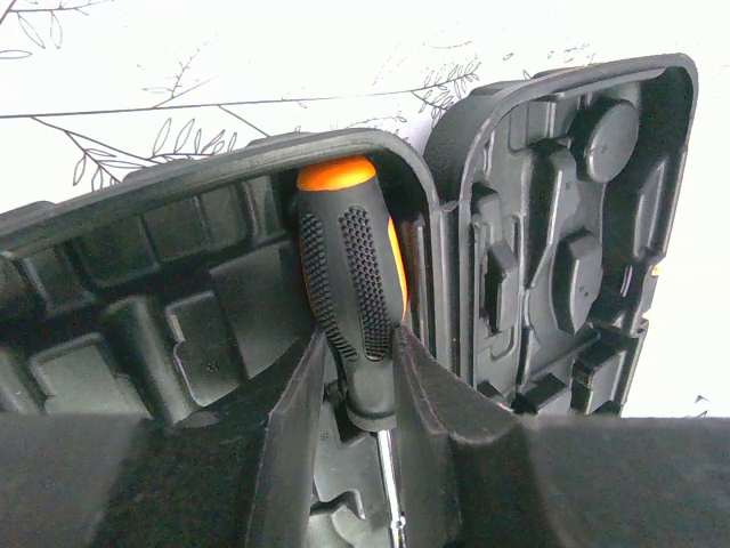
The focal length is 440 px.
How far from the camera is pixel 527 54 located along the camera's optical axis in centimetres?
17.5

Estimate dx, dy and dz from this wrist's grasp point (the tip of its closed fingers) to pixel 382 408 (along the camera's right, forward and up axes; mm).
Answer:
(9, 8, -27)

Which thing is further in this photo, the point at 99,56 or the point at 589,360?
the point at 589,360

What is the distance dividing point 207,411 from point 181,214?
0.173ft

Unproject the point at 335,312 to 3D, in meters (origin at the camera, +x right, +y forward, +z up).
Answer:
(-0.010, 0.137, -0.010)

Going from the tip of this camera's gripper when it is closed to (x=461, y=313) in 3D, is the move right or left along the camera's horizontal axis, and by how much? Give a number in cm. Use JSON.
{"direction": "right", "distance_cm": 3.8}

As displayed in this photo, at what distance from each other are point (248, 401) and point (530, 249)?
0.160 m

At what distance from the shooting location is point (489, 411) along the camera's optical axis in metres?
0.080

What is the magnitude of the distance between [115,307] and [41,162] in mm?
39

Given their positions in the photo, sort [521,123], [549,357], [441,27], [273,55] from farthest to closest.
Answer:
1. [549,357]
2. [521,123]
3. [441,27]
4. [273,55]

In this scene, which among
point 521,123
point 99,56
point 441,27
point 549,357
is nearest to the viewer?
point 99,56

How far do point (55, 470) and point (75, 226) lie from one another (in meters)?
0.076

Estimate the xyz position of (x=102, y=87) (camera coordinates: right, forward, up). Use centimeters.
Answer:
(-6.5, 10.6, 4.7)

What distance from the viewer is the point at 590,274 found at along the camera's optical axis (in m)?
0.231

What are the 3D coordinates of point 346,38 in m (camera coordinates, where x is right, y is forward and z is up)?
(-0.007, 0.134, 0.073)

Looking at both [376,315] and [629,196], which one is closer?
[376,315]

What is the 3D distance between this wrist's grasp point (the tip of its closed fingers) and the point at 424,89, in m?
0.089

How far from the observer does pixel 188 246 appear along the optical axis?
4.50 inches

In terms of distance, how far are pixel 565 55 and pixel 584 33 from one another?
14 millimetres

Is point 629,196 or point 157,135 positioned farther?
point 629,196

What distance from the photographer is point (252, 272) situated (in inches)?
4.85

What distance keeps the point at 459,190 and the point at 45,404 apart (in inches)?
4.85

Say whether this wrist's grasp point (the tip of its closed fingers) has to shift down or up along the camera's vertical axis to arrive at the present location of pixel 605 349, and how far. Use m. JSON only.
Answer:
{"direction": "down", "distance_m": 0.024}

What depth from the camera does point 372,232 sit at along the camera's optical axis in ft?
0.417

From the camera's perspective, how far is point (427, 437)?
0.211 feet

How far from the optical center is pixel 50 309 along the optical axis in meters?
0.102

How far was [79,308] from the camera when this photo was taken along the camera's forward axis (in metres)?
0.103
